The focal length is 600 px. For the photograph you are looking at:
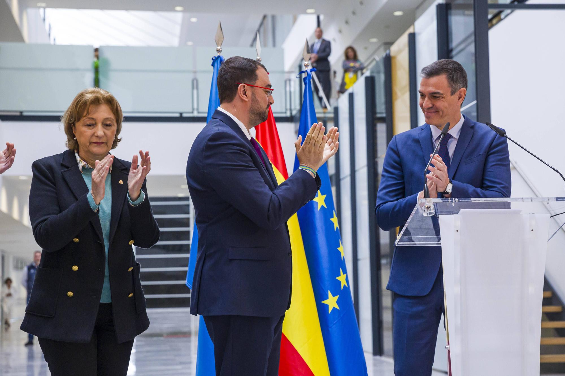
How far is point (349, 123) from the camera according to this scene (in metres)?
8.70

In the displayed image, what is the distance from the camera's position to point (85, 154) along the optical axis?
2230 millimetres

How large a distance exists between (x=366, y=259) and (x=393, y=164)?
223 inches

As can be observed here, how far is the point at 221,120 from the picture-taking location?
2188 millimetres

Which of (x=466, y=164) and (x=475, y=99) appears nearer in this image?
(x=466, y=164)

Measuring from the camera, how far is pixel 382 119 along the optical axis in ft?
24.8

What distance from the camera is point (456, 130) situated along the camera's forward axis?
2508 mm

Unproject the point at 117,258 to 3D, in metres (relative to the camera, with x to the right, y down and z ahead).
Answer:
(-0.59, 0.25, 2.15)

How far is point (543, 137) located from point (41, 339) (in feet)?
18.6

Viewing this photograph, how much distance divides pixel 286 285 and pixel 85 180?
0.84 metres

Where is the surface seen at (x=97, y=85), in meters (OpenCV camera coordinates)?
(-3.28, -1.83, 10.60)

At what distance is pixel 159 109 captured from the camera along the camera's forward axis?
10836mm

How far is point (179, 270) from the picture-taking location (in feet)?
57.8

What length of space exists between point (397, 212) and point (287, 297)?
2.00ft

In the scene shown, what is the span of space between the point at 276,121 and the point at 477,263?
30.1 feet

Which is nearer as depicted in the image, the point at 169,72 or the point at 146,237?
the point at 146,237

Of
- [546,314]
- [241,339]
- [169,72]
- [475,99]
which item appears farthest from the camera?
[169,72]

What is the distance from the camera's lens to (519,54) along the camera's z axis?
6828 mm

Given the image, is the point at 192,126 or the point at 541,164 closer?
the point at 541,164

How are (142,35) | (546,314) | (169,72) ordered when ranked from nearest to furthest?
(546,314)
(169,72)
(142,35)

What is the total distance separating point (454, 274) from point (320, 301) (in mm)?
1709

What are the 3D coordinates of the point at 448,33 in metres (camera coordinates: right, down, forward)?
(1.55, -1.46, 5.62)

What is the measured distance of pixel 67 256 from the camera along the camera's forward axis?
2.07 metres
